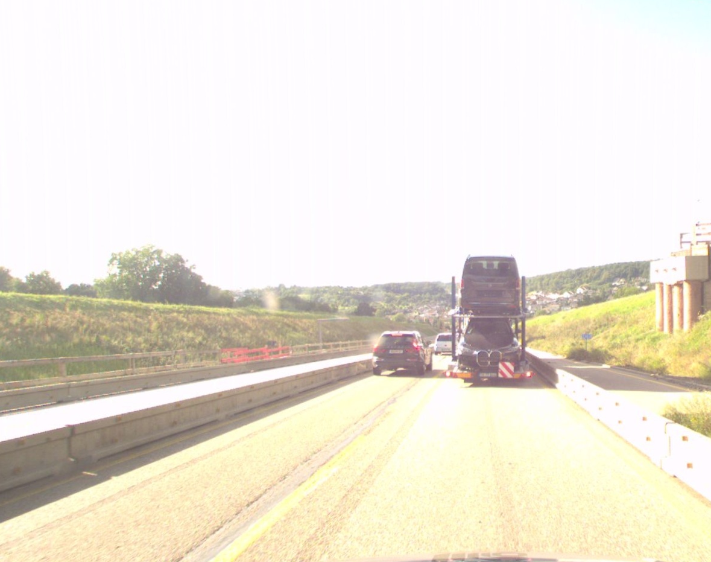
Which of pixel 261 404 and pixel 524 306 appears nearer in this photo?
pixel 261 404

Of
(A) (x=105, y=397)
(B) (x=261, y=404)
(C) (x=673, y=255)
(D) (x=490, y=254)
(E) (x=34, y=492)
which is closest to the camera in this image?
(E) (x=34, y=492)

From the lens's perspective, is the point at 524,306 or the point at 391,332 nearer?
the point at 524,306

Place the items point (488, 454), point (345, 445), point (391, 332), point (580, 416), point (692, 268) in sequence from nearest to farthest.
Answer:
1. point (488, 454)
2. point (345, 445)
3. point (580, 416)
4. point (391, 332)
5. point (692, 268)

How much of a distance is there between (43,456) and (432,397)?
27.5 ft

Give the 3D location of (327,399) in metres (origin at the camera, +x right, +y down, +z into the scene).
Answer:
(-0.53, 2.72, 13.73)

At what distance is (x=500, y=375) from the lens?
15.7 meters

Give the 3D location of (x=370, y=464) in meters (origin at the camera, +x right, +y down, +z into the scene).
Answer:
(0.22, 2.14, 6.87)

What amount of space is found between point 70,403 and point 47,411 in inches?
81.7

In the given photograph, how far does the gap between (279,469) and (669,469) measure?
4.32 m

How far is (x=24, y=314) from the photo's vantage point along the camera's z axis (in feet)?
232

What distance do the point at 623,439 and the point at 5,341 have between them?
2566 inches

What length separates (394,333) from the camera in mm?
20943

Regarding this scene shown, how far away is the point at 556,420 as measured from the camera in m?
9.35

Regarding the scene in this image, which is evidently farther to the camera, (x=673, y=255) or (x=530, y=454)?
(x=673, y=255)

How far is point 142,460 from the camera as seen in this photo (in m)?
7.84

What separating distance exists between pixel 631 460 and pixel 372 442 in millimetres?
3522

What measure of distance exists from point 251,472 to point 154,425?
2997 mm

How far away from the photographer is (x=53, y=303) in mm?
78498

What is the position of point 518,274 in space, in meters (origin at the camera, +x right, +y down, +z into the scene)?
(4.83, -0.20, 16.51)

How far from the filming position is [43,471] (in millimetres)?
6966

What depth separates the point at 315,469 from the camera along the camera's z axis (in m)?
6.65

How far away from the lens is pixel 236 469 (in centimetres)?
681
